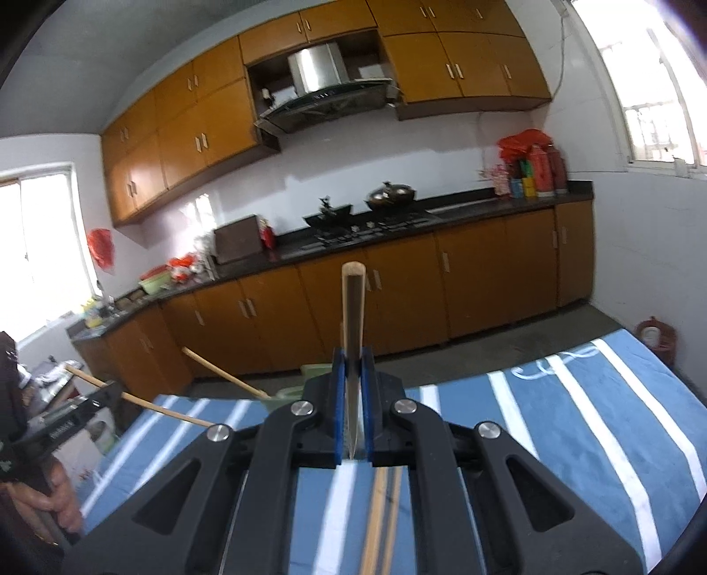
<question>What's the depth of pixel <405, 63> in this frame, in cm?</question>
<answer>118.6 cm</answer>
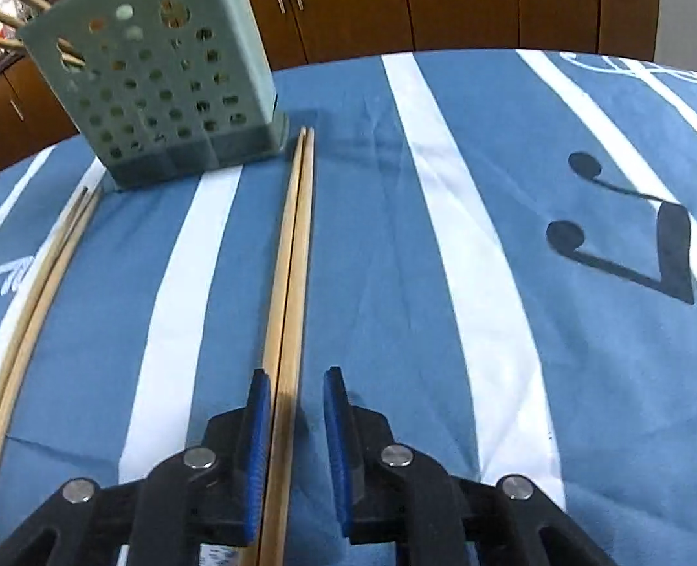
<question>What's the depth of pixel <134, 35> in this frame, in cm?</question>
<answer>15.5 cm</answer>
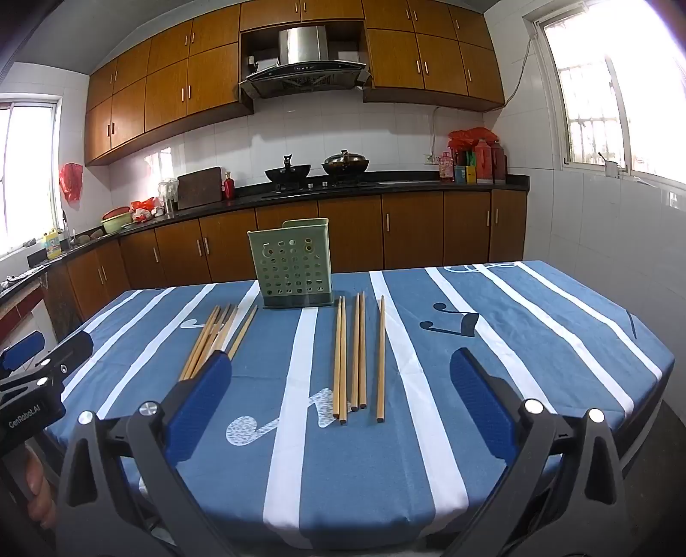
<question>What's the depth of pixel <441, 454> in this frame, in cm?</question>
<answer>17.7 cm</answer>
